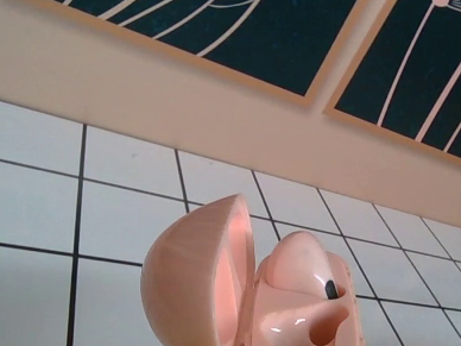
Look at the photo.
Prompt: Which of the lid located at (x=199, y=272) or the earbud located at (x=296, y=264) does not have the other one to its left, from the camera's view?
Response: the lid

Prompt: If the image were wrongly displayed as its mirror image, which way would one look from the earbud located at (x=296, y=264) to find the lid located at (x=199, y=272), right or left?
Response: right

